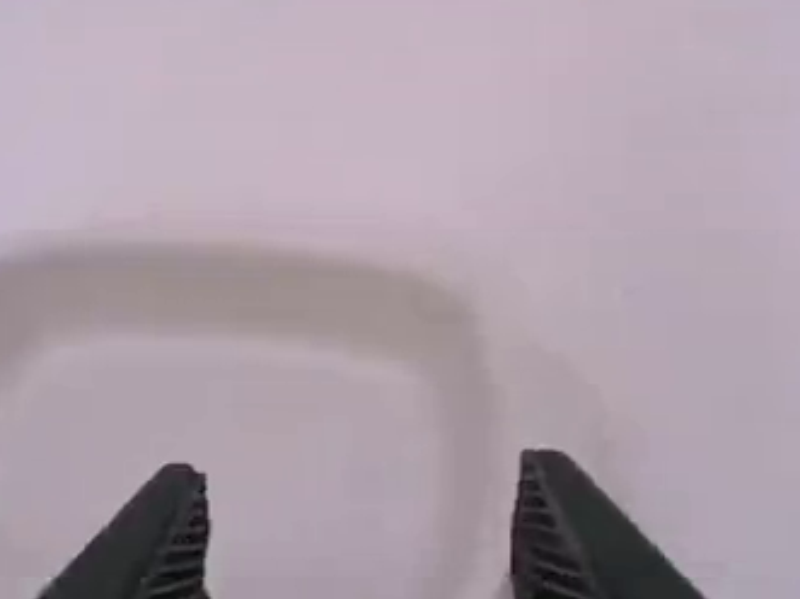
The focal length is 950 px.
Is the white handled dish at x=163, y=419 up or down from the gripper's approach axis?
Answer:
You'd move down.
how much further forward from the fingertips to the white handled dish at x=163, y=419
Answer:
175 millimetres.
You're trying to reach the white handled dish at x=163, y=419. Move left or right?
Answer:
Left, that's it.
